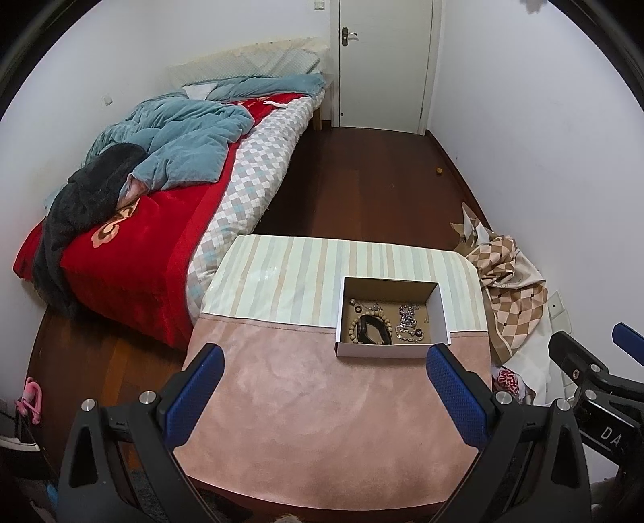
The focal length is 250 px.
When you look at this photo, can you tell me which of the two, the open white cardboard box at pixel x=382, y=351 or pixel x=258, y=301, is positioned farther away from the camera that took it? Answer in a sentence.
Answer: Between the open white cardboard box at pixel x=382, y=351 and pixel x=258, y=301, the object deeper in the scene is pixel x=258, y=301.
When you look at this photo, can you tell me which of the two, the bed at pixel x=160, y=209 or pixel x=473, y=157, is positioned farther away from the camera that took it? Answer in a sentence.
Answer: Between the bed at pixel x=160, y=209 and pixel x=473, y=157, the object deeper in the scene is pixel x=473, y=157.
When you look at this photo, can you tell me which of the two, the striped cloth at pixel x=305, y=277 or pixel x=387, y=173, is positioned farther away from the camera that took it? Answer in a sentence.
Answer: Between the striped cloth at pixel x=305, y=277 and pixel x=387, y=173, the object deeper in the scene is pixel x=387, y=173.
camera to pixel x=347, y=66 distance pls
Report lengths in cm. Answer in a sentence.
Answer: In this image, the depth of pixel x=347, y=66 is roughly 157.5 centimeters.
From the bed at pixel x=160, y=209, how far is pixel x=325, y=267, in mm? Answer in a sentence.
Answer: Pixel x=325, y=267 lies at a distance from the bed at pixel x=160, y=209 of about 500 millimeters.
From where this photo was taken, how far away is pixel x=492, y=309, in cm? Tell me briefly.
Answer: Looking through the camera, pixel x=492, y=309 is about 69.2 centimeters away.
